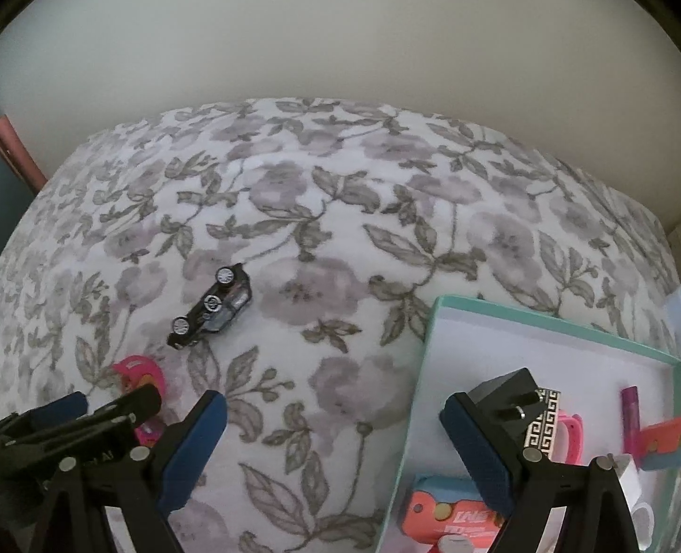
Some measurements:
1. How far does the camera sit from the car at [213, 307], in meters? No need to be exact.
Somewhere near 0.17 m.
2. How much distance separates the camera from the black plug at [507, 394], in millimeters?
Somewhere near 111 mm.
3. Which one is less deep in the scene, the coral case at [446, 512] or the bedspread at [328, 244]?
The coral case, I think.
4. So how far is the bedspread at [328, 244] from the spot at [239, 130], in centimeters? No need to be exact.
Straight line: 24 cm.
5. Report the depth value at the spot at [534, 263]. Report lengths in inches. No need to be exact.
The depth is 8 in.
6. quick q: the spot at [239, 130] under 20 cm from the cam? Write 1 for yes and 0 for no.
0
